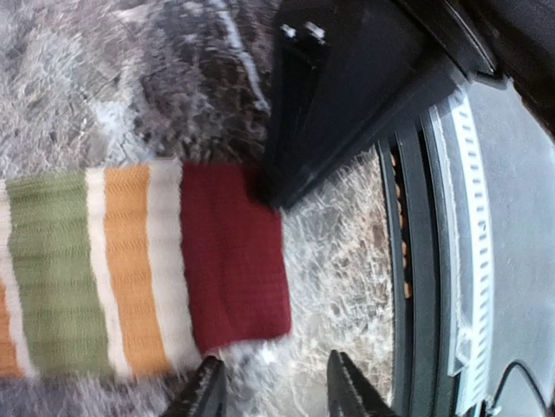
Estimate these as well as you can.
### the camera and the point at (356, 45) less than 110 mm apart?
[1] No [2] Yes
2

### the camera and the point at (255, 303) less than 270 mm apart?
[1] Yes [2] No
1

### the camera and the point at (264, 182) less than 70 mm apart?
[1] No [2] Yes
1

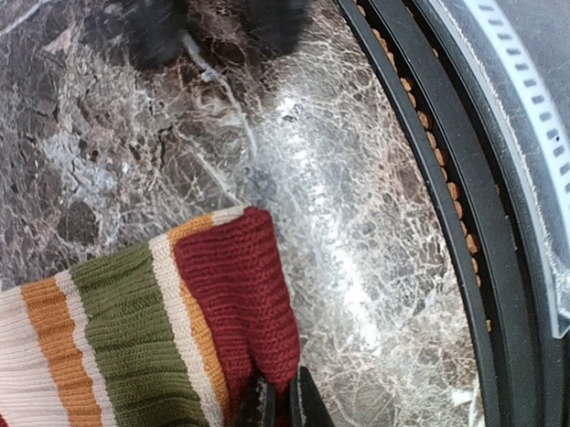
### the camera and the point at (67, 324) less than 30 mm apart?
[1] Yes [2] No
2

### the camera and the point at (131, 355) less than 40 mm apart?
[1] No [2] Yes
1

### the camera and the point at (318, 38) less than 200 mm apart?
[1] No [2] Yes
2

